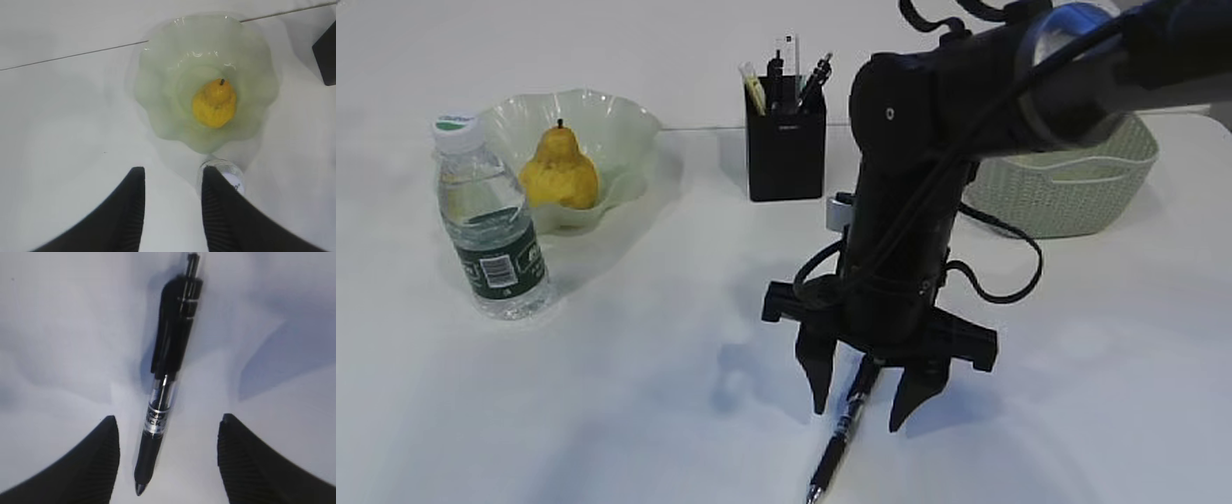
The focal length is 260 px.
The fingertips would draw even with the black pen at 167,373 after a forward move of 1.1 centimeters.
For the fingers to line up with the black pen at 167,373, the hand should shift 0.1 centimeters right.
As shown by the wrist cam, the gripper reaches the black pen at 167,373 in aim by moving up.
